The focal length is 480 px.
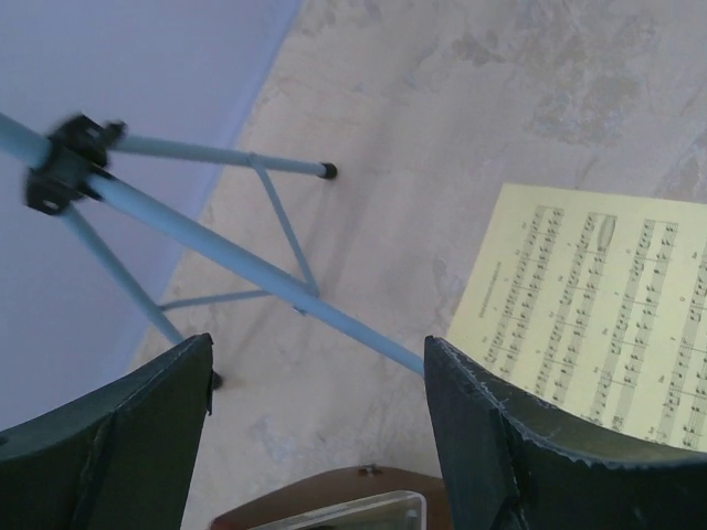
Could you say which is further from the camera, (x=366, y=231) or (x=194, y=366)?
(x=366, y=231)

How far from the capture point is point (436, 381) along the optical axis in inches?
5.12

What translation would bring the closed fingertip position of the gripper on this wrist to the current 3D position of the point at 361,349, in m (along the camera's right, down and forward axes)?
(0.019, 0.056, 0.310)

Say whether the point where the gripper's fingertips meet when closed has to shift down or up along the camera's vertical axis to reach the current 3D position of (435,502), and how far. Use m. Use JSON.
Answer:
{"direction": "down", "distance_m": 0.139}

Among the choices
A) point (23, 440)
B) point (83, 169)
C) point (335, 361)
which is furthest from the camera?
point (335, 361)

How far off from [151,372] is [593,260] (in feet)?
1.20

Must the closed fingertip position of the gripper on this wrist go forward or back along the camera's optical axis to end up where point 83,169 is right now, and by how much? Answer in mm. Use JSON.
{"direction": "forward", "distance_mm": 116}

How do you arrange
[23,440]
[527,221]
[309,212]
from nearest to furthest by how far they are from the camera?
[23,440] → [527,221] → [309,212]

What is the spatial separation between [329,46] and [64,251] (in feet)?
1.42

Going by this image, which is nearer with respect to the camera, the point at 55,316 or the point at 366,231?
the point at 366,231

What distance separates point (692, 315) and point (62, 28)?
0.67 meters

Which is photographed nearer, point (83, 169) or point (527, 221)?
point (83, 169)

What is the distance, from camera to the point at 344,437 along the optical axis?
1.424 feet

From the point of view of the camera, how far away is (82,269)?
0.59 m

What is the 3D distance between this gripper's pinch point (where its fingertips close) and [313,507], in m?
0.16

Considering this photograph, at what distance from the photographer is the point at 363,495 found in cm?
29.6

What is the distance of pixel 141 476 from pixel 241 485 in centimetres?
42.3

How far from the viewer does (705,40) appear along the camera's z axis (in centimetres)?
40.2

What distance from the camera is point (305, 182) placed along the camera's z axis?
57.7 cm

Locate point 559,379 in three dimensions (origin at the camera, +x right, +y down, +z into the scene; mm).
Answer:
(158, 88, 365)

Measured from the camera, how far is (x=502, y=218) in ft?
1.43

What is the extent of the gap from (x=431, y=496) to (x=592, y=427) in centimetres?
28.1

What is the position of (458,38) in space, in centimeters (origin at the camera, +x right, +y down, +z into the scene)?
(11.9, -25.6, 53.7)

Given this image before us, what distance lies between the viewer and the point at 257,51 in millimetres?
721

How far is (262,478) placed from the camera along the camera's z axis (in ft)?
1.51

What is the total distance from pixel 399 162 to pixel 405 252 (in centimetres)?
10.7

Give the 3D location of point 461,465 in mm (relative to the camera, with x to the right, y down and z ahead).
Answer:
(24, 45, 106)
